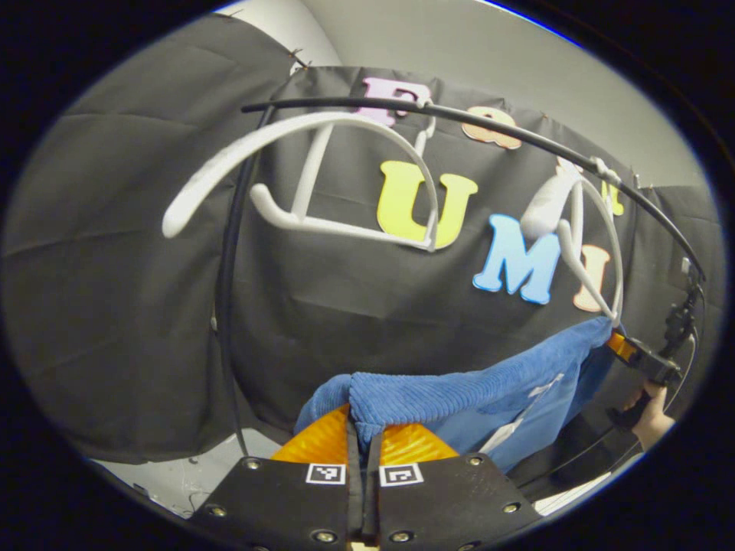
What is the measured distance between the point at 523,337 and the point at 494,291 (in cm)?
24.9

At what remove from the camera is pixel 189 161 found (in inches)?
20.98

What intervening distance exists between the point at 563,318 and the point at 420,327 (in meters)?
0.602

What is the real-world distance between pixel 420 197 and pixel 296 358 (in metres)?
0.751

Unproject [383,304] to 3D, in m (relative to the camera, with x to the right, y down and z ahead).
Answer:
(0.051, 0.101, 0.749)

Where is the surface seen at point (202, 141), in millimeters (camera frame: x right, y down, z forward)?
(-533, -501, 544)

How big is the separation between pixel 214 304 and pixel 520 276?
108.5 cm

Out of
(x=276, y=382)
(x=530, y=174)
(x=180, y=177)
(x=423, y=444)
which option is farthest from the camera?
(x=276, y=382)

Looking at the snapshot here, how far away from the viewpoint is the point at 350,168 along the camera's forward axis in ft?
2.429

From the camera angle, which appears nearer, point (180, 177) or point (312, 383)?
point (180, 177)

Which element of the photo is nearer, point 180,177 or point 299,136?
point 180,177

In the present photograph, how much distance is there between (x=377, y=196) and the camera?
748 mm

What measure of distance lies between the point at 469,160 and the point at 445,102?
1.091 feet

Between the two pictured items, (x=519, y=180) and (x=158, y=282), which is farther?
(x=519, y=180)

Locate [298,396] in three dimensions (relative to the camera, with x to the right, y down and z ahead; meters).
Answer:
(-0.267, 0.543, 0.827)

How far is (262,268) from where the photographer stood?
76.2 cm

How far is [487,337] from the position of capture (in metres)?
0.754

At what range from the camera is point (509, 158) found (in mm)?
673

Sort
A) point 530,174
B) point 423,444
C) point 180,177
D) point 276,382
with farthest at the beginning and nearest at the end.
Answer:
point 276,382 → point 530,174 → point 180,177 → point 423,444

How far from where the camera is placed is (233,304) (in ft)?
2.584

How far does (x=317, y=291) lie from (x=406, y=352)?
0.374m

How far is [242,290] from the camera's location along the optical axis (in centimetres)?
77.8

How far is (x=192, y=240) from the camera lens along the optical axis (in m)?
0.634
